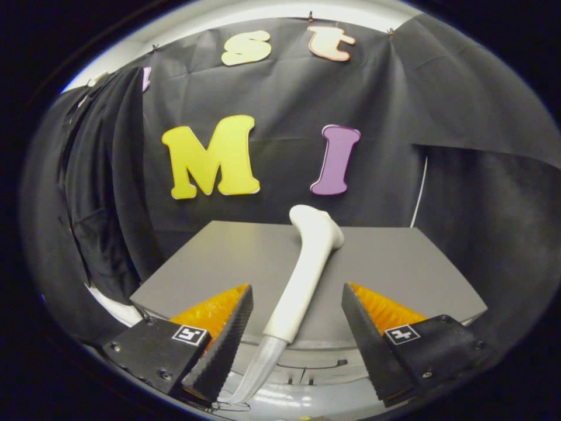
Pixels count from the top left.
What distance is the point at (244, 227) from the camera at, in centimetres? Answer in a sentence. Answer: The z-distance from the camera to the point at (244, 227) is 39.4 centimetres.
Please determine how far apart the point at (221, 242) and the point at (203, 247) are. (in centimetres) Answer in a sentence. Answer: The Euclidean distance from the point at (221, 242) to the point at (203, 247) measures 3.6 centimetres.
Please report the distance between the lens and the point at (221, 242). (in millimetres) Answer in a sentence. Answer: Looking through the camera, the point at (221, 242) is about 340 millimetres away.
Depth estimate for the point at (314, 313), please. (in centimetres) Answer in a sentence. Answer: Measured from the camera, the point at (314, 313) is 17.4 centimetres away.
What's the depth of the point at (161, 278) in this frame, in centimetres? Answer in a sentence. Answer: From the lens, the point at (161, 278) is about 23.1 centimetres away.
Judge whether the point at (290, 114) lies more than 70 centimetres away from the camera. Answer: No
